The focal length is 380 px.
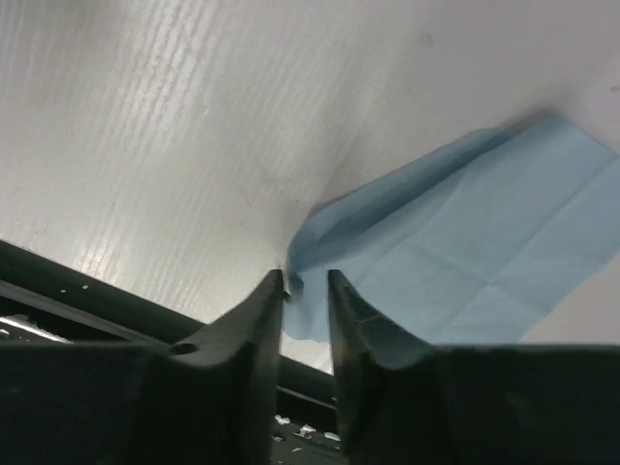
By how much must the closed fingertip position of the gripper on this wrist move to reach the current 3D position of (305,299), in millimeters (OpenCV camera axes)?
(0, 13, 22)

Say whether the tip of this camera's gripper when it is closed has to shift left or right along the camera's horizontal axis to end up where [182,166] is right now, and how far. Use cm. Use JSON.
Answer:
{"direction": "left", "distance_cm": 4.7}

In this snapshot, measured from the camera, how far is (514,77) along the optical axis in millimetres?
129

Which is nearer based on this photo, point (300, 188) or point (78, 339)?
point (300, 188)

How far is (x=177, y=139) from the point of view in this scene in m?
0.14

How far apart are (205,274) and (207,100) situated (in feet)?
0.25

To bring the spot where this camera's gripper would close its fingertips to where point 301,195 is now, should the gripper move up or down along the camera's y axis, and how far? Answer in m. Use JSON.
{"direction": "up", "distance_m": 0.032}

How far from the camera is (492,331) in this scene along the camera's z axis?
187 mm

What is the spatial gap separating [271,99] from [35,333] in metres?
0.16

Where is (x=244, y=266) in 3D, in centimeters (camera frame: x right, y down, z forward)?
(-2.9, 1.5, 16.7)

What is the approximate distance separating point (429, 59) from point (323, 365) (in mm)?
150

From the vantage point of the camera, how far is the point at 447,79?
12.9 centimetres

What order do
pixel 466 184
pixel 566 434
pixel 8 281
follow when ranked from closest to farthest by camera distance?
pixel 566 434, pixel 466 184, pixel 8 281

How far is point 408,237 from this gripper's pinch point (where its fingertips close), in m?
0.05

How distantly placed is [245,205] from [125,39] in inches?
2.74

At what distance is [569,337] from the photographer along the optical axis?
0.620 feet

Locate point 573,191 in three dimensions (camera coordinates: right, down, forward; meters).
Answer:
(0.105, -0.017, 0.150)

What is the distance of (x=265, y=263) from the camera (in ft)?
0.54

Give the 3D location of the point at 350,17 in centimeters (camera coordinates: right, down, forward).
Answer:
(1.3, -6.9, 12.0)

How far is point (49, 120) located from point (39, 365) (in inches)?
5.28

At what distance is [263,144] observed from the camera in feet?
0.46

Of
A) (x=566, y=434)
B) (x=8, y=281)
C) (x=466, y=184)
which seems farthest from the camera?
(x=8, y=281)

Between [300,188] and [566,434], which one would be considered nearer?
[566,434]

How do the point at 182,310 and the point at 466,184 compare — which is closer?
the point at 466,184

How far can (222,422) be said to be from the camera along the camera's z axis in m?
0.06

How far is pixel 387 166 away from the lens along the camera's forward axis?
14.4cm

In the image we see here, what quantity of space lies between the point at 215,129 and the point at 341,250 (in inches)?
2.75
